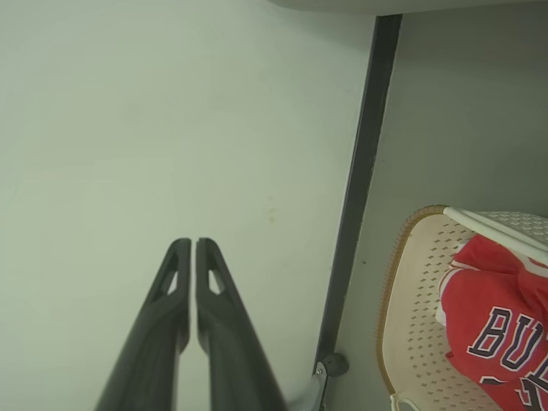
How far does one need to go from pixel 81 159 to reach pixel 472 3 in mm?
541

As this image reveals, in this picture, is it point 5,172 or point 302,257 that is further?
point 302,257

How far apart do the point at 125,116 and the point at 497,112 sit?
1.726ft

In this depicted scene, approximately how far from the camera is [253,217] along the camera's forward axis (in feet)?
2.29

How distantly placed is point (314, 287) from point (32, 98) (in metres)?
0.68

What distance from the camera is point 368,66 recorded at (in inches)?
26.03

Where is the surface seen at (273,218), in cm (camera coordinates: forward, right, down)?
(71.7, -0.2, 2.8)

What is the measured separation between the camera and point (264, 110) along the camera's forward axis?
0.62m

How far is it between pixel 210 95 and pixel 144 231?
0.27m

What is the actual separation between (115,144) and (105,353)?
472 millimetres

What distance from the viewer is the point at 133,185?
0.59 m

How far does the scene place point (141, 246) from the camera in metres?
0.64

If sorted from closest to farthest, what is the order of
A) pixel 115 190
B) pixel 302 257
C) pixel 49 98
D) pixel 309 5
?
pixel 309 5
pixel 49 98
pixel 115 190
pixel 302 257

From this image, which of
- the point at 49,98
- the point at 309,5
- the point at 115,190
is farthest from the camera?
the point at 115,190

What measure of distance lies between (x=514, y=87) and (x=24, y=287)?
32.66 inches

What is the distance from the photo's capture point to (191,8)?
1.704 ft

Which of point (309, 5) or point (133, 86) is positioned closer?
point (309, 5)

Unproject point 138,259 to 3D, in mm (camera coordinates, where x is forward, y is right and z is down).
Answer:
(643, -266, 104)

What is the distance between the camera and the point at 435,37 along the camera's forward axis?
58.3 centimetres

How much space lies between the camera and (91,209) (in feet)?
1.88

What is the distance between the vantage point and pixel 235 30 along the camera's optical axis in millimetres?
556

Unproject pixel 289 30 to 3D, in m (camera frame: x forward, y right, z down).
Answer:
(0.588, 0.023, -0.278)
